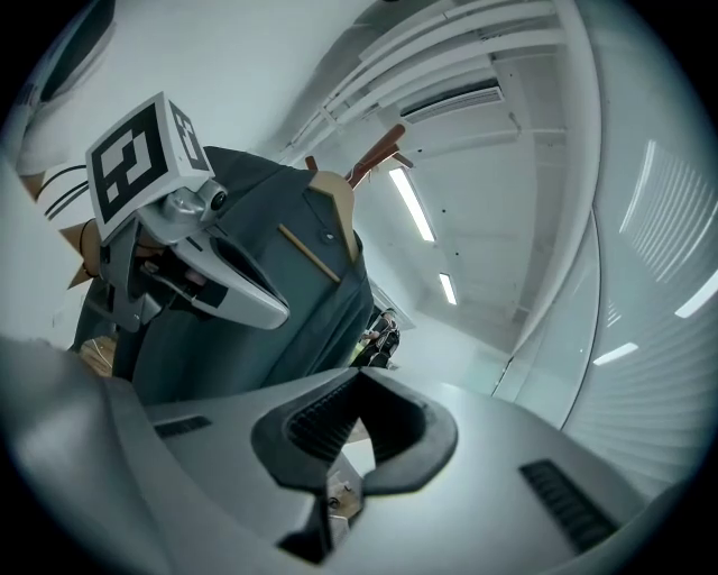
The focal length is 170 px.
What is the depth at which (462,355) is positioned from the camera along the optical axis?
11.488 feet

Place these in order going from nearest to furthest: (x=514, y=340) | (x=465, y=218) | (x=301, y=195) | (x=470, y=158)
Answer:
(x=301, y=195) < (x=470, y=158) < (x=465, y=218) < (x=514, y=340)

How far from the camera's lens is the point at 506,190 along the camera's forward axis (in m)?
1.402

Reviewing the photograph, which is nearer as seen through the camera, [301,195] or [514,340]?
[301,195]

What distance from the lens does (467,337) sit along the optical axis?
11.998 ft

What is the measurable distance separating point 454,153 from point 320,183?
2082 mm

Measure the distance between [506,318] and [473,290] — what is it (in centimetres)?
114.4

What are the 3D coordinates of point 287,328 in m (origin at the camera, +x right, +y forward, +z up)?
(-0.117, 0.259, -0.070)

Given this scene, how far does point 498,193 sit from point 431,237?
1015 mm

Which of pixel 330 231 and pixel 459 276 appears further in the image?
pixel 459 276

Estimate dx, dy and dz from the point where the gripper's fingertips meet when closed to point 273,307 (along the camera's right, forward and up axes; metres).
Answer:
(-0.057, 0.011, 0.037)

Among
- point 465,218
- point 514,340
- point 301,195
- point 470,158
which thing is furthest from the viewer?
point 514,340

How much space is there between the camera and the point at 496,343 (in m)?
3.191

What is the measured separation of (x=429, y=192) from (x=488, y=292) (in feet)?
8.452

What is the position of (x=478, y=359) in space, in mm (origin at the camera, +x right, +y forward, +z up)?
(2727, 3239, -1710)

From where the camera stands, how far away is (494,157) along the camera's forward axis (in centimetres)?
121.2

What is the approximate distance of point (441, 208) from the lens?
2268 millimetres

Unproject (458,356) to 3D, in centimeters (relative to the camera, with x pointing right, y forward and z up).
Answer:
(235.7, 354.4, -170.0)

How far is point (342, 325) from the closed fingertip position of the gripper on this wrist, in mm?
206

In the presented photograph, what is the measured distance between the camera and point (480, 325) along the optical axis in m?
3.602

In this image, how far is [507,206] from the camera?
60.59 inches

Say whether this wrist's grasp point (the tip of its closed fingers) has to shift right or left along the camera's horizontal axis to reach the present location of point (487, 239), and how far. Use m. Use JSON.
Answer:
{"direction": "right", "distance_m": 1.949}

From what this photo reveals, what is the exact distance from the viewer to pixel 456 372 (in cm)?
336.9

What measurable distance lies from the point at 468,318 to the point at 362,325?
178.45 inches

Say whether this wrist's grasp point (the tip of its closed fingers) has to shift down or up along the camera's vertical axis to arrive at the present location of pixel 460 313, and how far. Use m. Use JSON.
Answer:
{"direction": "down", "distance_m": 0.690}

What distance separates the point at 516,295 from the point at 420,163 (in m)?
3.043

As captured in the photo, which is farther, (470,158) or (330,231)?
(470,158)
